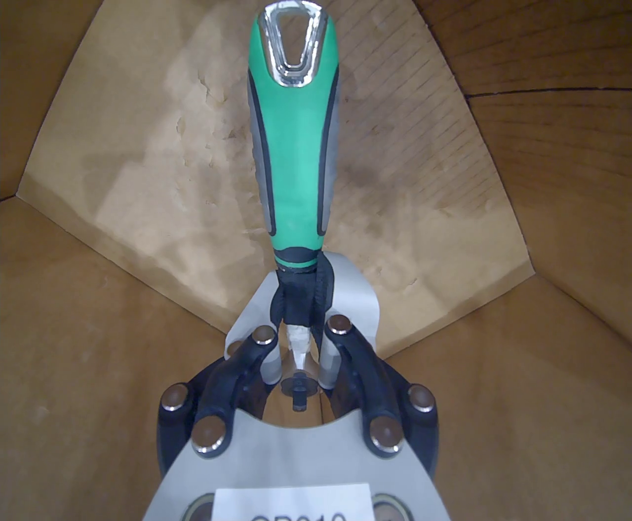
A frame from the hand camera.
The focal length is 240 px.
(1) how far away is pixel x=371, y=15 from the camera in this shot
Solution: 0.092 metres
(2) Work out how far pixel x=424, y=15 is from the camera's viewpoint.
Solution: 0.091 metres
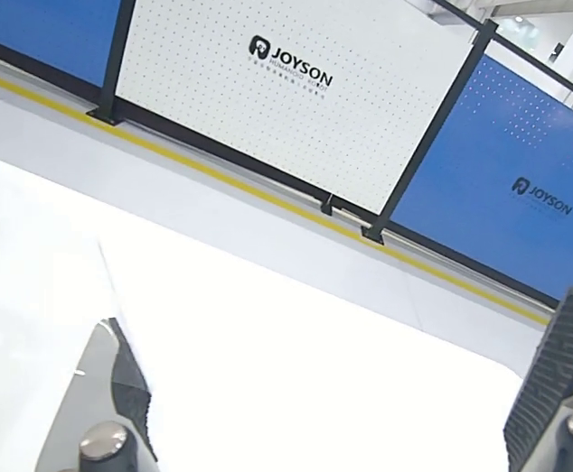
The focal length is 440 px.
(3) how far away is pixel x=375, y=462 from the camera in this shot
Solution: 0.234 metres
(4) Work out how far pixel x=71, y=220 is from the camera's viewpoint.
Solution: 0.327 metres
